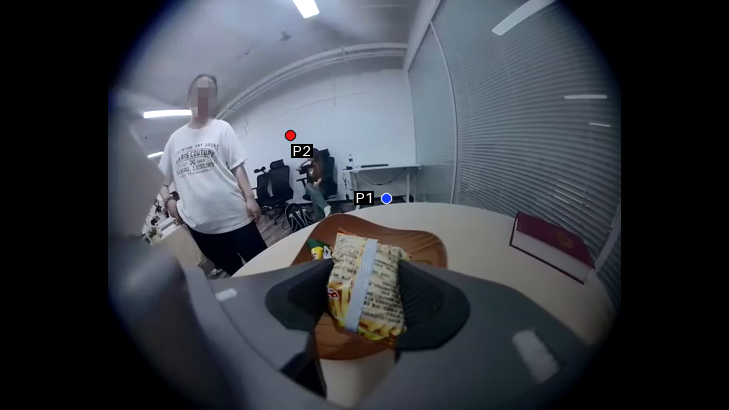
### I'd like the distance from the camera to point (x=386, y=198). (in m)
About 2.36 m.

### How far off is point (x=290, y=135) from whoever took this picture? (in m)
Roughly 2.09 m.

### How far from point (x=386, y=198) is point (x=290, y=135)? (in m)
My estimate is 2.40 m.

